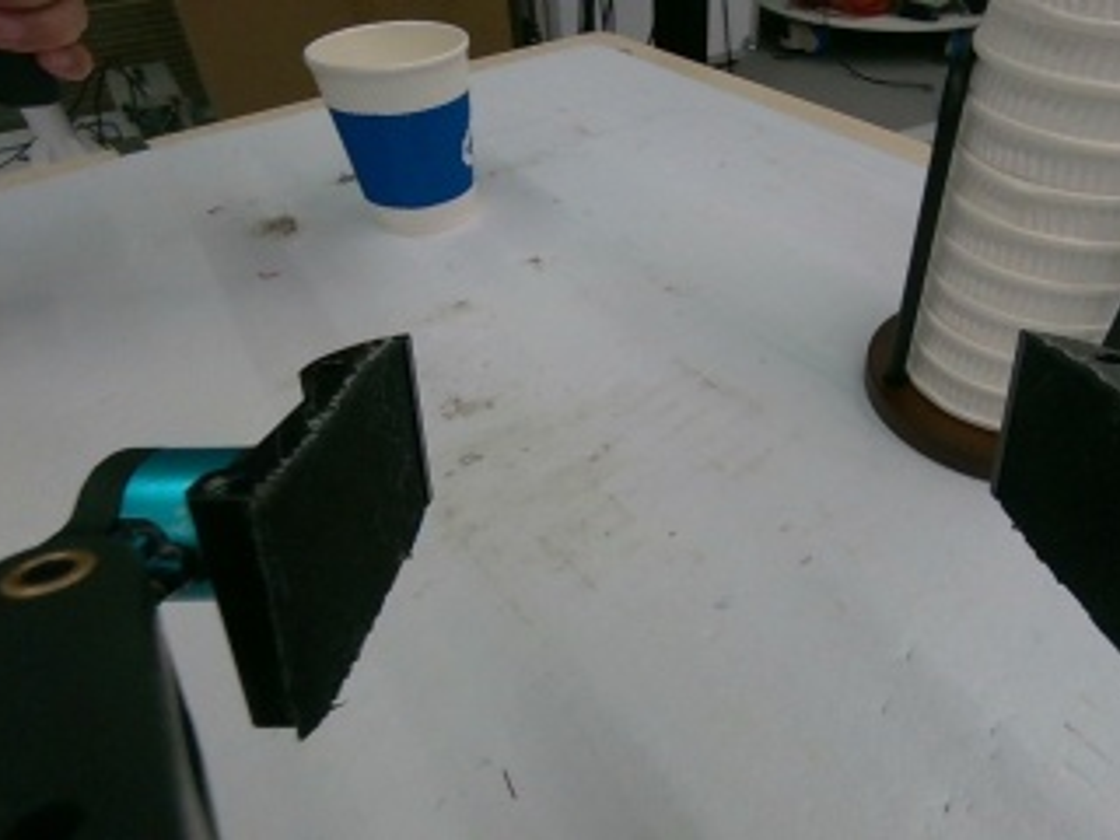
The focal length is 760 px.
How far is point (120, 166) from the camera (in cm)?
50.2
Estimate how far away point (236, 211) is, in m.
0.447
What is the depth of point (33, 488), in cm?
27.9
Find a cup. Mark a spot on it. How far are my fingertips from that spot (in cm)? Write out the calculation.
Where the fingertips would meet: pixel (711, 463), depth ≈ 11.2 cm
Cup: pixel (397, 131), depth ≈ 37.2 cm
Forward = object depth − fingertip depth = 37.2 − 11.2 = 26.0 cm
Right of the fingertips ≈ -13.4 cm
Down from the fingertips ≈ -14.8 cm
Straight-line distance = √(forward² + right² + down²) = √(26.0² + (-13.4)² + (-14.8)²) = 32.8 cm
